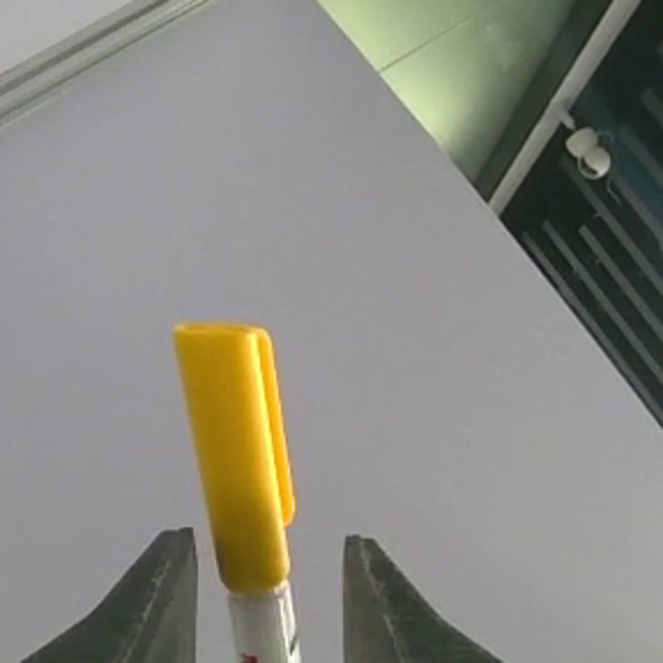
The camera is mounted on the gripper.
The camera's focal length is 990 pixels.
From this photo, how wide is the yellow cap?
~1.2 cm.
What depth does the camera see the yellow cap at?
~13.6 cm.
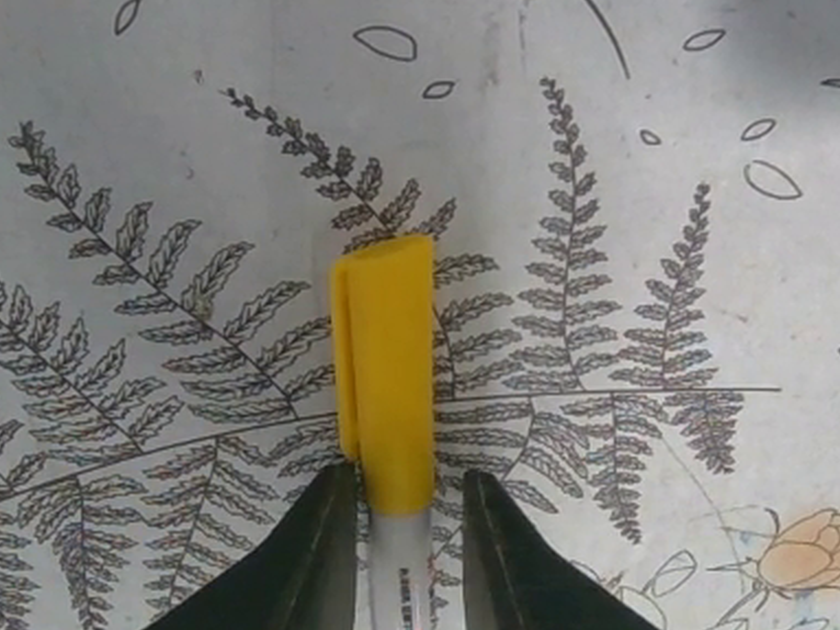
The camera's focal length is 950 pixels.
What depth does the camera see the yellow cap at?
~12.9 cm.
